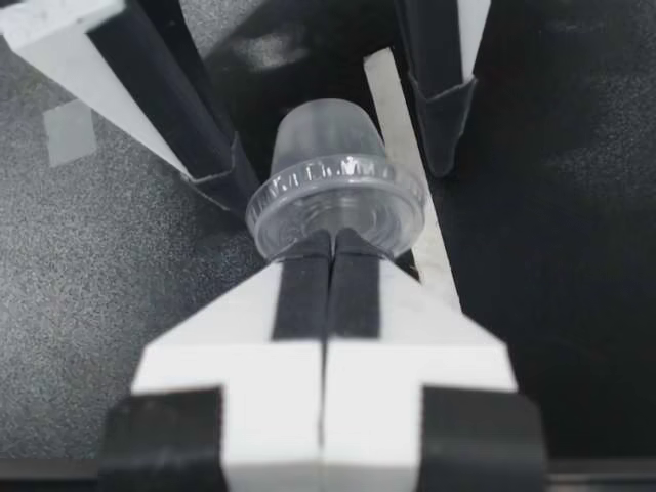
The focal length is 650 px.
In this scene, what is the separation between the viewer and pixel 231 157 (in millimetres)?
154

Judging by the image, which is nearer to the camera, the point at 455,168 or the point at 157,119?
the point at 157,119

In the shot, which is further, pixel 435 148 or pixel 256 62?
pixel 256 62

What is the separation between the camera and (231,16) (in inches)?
8.53

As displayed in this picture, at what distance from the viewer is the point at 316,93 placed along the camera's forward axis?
0.667 ft

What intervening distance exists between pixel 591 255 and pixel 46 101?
0.187 meters

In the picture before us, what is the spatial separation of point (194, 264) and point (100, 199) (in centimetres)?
4.3

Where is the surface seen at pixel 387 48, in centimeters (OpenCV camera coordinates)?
(1.9, -6.3, 20.0)

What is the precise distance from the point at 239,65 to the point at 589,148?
11.1 cm

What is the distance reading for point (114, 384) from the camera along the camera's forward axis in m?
0.205

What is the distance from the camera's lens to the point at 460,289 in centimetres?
18.1

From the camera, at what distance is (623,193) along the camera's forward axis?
17.4 centimetres

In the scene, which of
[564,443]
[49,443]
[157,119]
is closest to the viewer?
[157,119]

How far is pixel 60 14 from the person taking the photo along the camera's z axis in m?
0.110

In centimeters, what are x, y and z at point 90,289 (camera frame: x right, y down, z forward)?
(-7.6, 1.1, 21.3)

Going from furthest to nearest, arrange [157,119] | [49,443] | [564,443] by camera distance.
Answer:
[49,443]
[564,443]
[157,119]

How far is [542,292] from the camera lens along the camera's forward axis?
0.574 feet

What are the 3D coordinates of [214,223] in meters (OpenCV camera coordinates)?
(-0.035, -0.010, 0.205)

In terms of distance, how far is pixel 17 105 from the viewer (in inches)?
9.23

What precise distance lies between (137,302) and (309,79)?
89 mm

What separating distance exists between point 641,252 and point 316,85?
106mm

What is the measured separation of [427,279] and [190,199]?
80 mm

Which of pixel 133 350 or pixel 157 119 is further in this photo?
pixel 133 350
